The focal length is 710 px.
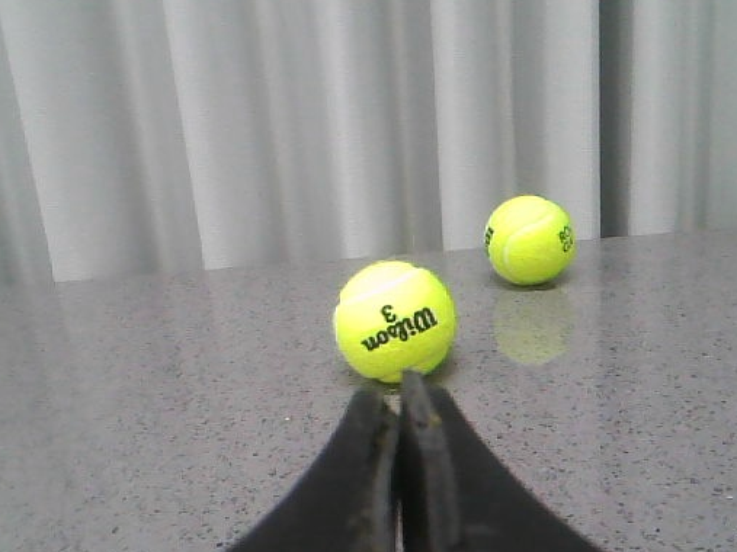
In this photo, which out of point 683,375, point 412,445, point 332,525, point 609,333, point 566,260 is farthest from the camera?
point 566,260

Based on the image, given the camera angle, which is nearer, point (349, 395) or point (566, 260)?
point (349, 395)

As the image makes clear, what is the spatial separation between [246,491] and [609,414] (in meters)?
0.174

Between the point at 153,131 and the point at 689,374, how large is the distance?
1.661ft

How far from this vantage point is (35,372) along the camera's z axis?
474mm

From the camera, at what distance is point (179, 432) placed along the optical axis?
14.64 inches

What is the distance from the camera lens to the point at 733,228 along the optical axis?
64.8 centimetres

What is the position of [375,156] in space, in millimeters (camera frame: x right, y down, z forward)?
(7, -111, 659)

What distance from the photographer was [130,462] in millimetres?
348

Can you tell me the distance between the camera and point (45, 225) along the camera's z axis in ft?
2.204

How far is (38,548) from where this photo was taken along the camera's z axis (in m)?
0.291

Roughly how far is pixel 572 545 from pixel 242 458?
11.27 inches

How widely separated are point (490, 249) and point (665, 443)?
0.247m

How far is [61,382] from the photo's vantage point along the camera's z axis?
1.486ft

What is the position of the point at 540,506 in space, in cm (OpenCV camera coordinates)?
(1.9, 2.6, 8.0)

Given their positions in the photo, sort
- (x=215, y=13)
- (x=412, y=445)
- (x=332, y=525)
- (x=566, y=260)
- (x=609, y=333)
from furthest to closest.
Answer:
1. (x=215, y=13)
2. (x=566, y=260)
3. (x=609, y=333)
4. (x=412, y=445)
5. (x=332, y=525)

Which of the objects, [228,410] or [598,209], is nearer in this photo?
[228,410]

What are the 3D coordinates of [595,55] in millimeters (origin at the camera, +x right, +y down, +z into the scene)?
(199, -193, 620)

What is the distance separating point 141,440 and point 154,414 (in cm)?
2.9

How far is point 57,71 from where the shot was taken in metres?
0.642

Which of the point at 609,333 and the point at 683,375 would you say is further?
the point at 609,333

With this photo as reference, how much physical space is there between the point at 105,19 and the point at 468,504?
0.667 metres

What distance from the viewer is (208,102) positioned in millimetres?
646
